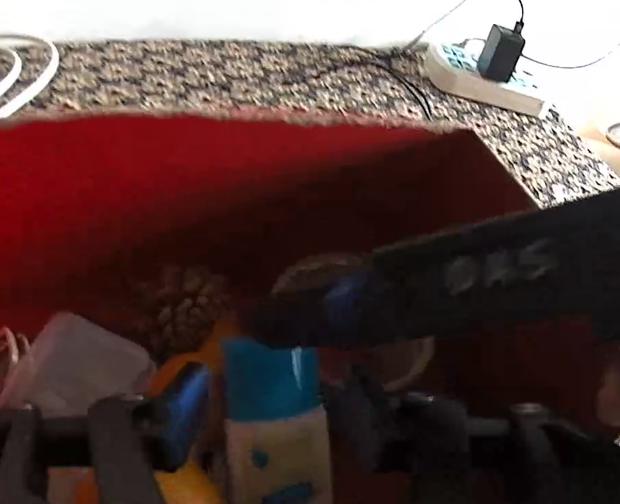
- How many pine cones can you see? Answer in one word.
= One
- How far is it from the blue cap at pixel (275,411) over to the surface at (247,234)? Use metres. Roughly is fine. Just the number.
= 0.11
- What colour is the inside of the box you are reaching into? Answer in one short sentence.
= The inside of the box is red.
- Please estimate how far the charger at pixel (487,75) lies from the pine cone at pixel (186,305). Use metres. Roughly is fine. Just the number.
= 0.50
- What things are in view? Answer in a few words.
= Box, pine cone, blue-capped bottle, whitish container, orange object, power strip, black adapter, cables
